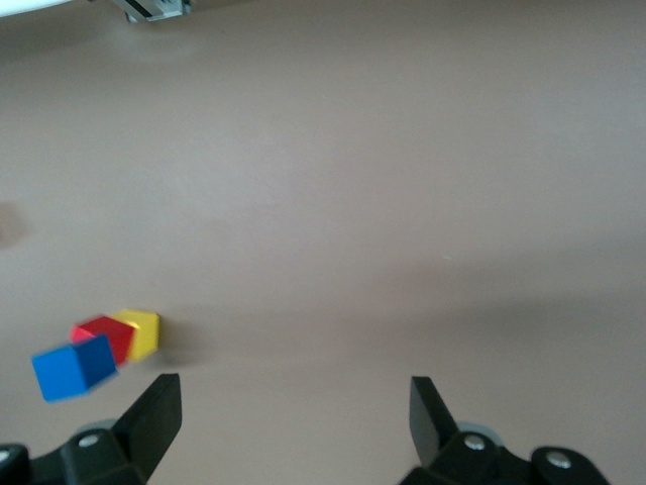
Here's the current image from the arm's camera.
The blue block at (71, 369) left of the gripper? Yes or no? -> Yes.
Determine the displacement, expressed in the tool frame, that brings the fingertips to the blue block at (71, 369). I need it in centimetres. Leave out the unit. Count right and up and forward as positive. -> [-24.8, -9.5, 22.5]
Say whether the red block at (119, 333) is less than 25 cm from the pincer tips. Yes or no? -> No.
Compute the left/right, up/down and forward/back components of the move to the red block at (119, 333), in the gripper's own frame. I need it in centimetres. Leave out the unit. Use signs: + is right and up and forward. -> [-23.2, -8.2, 29.4]
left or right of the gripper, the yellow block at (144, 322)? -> left
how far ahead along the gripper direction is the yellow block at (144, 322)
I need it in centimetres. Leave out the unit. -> 33.8
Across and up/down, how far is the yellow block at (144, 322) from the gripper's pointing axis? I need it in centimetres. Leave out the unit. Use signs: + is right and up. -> [-22.2, -8.2]
